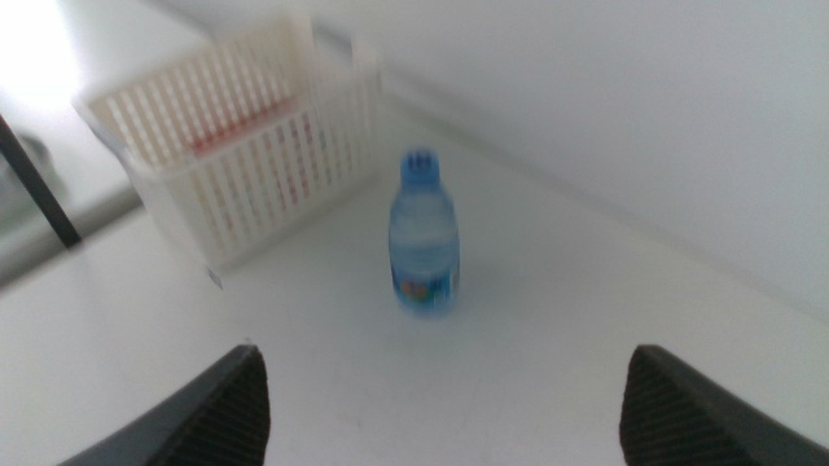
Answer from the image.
How far from the tips of my gripper is the bottle seen at (424,236)?
A. 582 mm
B. 240 mm
C. 374 mm
D. 906 mm
Answer:
C
